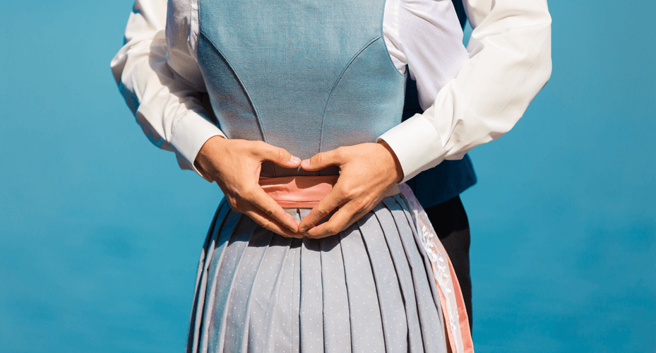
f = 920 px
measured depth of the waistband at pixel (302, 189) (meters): 1.26
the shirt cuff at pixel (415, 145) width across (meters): 0.07
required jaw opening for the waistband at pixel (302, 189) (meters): 0.04
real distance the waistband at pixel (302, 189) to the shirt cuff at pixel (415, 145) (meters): 0.17
